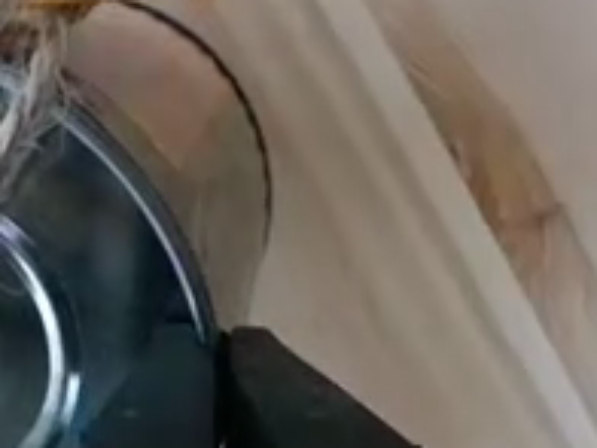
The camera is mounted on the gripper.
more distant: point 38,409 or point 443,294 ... Point 443,294
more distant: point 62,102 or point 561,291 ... Point 561,291
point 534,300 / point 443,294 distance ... 1.9 cm
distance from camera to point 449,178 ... 23.1 cm
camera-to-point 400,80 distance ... 22.9 cm
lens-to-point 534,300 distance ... 23.2 cm
